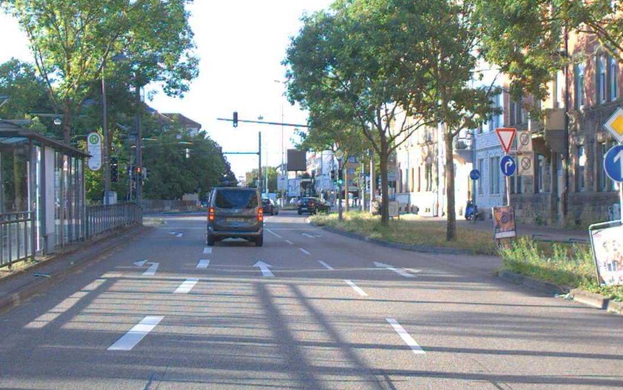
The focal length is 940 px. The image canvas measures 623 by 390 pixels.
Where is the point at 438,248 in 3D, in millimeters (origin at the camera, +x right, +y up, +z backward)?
(3897, -1564, -28941)

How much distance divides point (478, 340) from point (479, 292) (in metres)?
5.85

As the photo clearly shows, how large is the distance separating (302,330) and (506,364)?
2.95 m

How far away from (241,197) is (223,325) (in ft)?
62.5

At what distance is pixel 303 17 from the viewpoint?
138 feet

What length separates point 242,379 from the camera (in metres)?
8.18

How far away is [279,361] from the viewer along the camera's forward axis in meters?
9.25

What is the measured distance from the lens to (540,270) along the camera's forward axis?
18.2 meters

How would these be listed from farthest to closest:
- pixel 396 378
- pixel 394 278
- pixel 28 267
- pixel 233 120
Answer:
pixel 233 120 → pixel 394 278 → pixel 28 267 → pixel 396 378

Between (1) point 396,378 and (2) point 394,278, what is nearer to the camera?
(1) point 396,378

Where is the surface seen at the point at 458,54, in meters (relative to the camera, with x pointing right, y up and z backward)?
(4.25, 3.86, -27.25)

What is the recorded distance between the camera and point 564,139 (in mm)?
43722

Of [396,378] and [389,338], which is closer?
[396,378]

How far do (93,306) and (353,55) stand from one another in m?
17.0

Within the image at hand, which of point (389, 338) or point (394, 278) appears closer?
point (389, 338)

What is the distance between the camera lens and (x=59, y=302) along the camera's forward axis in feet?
46.6

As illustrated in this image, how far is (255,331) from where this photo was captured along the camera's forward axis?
11.2m

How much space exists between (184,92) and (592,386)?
35.6 meters

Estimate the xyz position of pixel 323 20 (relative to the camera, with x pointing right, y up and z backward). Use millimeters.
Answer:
(513, 7236, -40936)

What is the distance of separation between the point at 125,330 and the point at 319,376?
11.5 feet

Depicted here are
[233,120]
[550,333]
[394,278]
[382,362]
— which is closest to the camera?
[382,362]

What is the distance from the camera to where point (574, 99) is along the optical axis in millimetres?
42804

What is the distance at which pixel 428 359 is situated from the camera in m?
9.43
